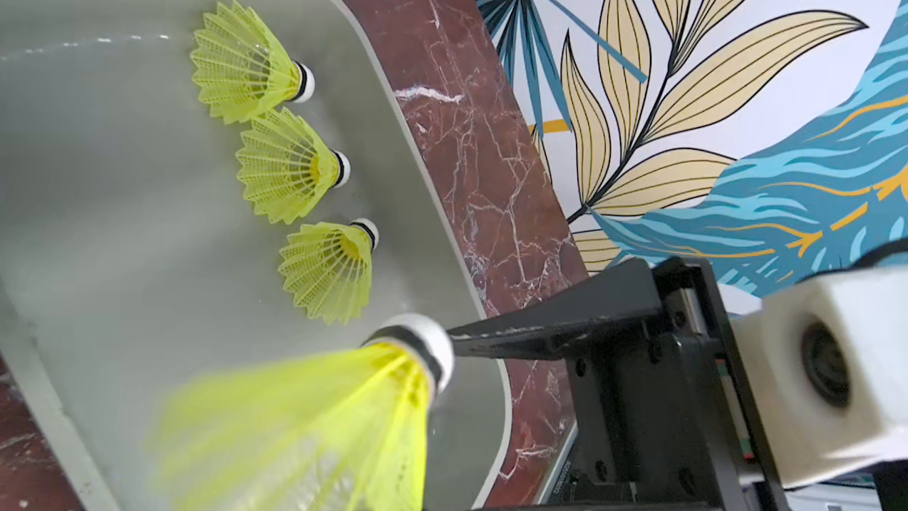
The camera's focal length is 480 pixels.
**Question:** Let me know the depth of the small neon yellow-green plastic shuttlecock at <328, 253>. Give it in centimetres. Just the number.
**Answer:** 34.0

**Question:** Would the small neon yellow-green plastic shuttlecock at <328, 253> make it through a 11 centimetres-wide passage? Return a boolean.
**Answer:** True

